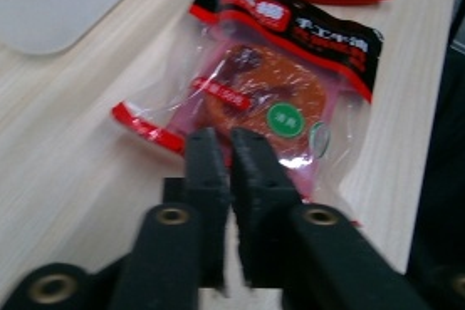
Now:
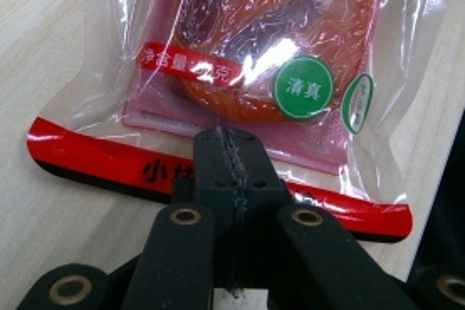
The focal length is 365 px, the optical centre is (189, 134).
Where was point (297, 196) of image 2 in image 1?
hidden
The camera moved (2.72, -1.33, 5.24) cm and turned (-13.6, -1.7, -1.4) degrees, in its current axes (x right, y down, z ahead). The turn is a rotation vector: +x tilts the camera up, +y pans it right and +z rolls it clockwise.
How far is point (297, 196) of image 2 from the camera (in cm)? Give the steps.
Match in image 1: hidden, so can't triangulate
Depth ≈ 9.5 cm
